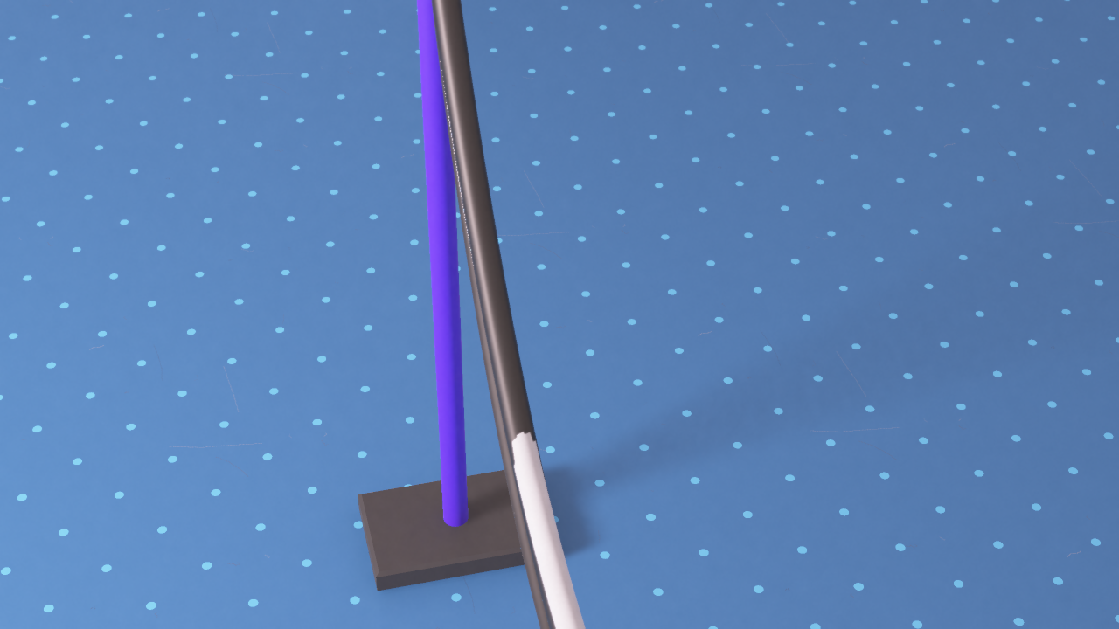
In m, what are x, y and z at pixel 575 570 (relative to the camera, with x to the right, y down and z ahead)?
(0.009, 0.139, 1.085)

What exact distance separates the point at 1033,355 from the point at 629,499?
0.28 meters

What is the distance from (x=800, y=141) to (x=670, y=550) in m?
0.39

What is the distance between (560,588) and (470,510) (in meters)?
0.33

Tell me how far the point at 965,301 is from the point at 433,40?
1.637 feet

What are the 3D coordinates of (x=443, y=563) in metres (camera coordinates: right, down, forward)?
(-0.062, 0.134, 1.070)

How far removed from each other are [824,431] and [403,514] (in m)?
0.25

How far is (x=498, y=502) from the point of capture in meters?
1.10

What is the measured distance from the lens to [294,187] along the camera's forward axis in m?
1.33

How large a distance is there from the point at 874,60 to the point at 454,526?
548 millimetres

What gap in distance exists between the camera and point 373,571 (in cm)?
107.5

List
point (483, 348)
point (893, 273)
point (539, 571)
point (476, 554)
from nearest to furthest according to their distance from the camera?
point (539, 571)
point (483, 348)
point (476, 554)
point (893, 273)

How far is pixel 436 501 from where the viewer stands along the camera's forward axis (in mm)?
1102

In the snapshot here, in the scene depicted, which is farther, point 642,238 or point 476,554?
point 642,238

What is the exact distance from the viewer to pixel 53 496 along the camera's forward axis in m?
1.12

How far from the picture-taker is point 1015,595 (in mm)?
1073

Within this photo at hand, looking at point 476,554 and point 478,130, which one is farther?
point 476,554

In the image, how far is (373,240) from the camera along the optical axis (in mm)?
1293

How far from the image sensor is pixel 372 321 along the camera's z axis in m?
1.24

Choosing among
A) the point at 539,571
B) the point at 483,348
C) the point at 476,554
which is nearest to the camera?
the point at 539,571

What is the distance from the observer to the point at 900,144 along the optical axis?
4.501 feet

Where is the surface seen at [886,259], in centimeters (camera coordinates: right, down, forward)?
(21.0, -3.6, 128.1)

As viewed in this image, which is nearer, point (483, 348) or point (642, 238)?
point (483, 348)
